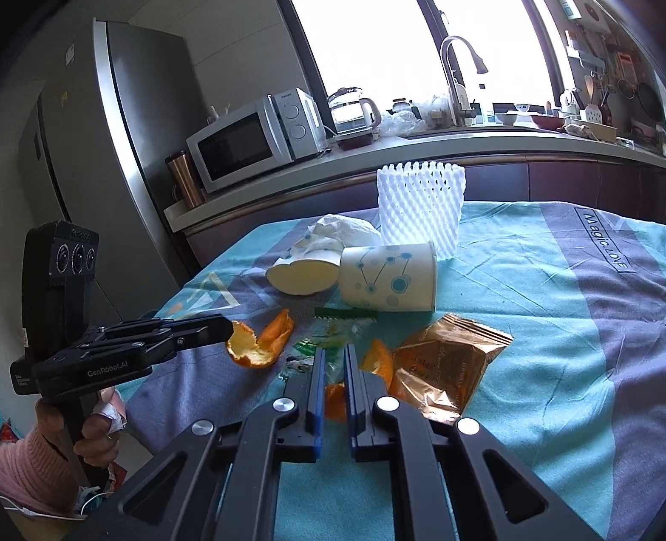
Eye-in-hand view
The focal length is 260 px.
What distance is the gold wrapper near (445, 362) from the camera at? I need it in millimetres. 139 mm
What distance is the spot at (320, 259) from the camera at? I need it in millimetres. 248 mm
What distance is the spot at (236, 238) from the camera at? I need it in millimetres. 747 mm
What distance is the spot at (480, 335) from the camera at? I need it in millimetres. 138 mm
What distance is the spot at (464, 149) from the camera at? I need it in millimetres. 541 mm
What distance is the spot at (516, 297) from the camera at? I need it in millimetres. 185 mm
